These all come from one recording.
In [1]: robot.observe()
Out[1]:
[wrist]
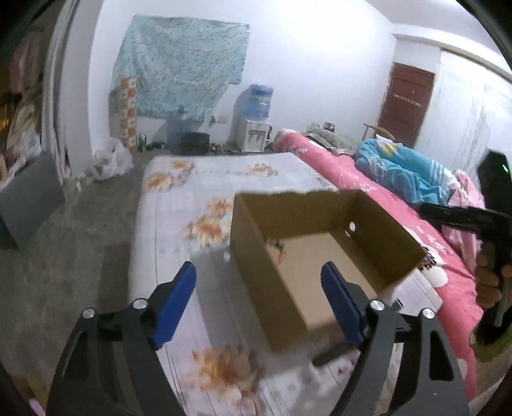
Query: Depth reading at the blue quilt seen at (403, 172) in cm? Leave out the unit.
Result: 65.4
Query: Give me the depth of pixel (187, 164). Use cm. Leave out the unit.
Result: 60.7
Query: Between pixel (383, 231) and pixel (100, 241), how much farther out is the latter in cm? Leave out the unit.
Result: 43.9
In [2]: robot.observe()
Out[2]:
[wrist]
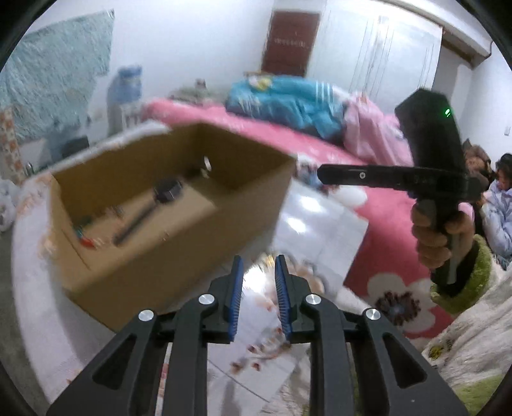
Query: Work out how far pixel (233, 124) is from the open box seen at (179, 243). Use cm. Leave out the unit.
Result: 56.4
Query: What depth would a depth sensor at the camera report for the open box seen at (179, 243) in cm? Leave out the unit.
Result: 15.0
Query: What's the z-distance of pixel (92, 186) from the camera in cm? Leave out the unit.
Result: 23.0
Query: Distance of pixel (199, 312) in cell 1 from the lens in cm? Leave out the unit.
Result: 24.9
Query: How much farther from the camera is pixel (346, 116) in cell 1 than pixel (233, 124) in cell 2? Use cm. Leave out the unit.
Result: 171.6
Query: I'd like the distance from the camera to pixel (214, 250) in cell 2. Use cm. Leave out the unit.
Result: 21.0
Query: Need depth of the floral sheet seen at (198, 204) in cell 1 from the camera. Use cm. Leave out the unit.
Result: 44.6
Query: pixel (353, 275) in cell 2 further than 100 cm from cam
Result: No.
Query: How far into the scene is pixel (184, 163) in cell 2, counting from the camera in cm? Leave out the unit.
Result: 37.6
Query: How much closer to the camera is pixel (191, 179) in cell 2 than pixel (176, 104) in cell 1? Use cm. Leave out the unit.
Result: 126.1
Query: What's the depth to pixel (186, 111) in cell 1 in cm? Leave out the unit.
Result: 172.6
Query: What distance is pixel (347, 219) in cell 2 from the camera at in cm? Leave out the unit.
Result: 34.4
